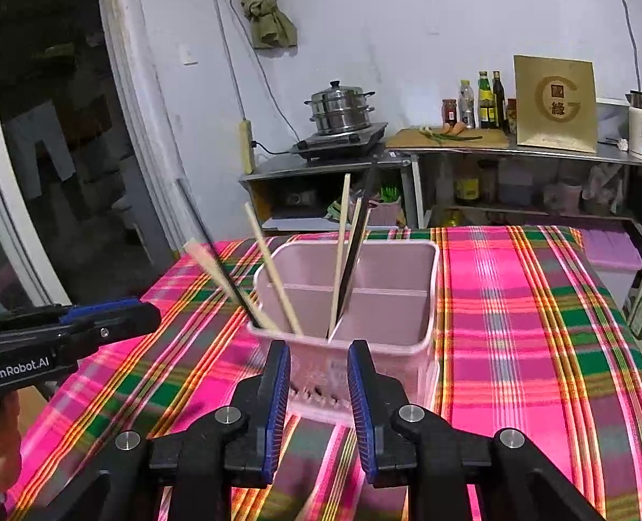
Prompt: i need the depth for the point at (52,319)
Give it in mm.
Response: That's 163 mm.

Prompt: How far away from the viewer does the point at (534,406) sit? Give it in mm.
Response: Its depth is about 237 mm.

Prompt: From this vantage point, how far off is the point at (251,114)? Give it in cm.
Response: Depth: 140.2 cm.

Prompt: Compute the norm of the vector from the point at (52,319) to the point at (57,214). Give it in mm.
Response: It comes to 2942 mm.

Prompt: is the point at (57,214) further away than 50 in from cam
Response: yes

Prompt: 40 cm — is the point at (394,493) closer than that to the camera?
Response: yes

